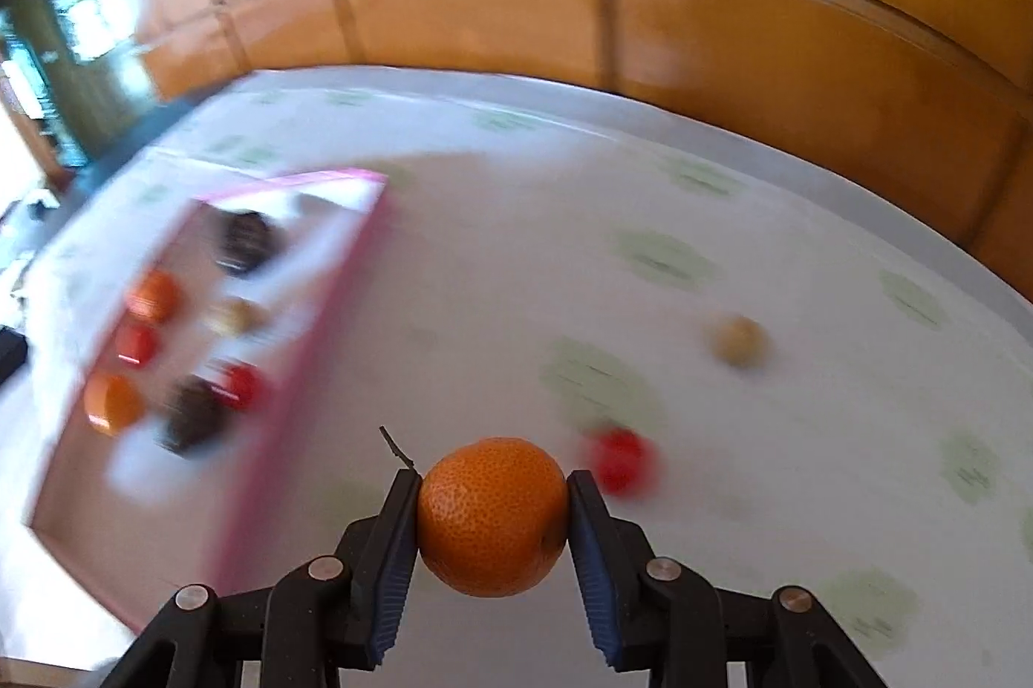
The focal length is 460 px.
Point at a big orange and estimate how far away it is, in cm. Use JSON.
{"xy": [492, 510], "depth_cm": 9.6}
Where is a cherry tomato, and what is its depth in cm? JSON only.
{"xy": [620, 456], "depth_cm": 17.4}
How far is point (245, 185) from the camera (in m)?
0.367
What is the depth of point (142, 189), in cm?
44.5
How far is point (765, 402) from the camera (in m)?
0.198
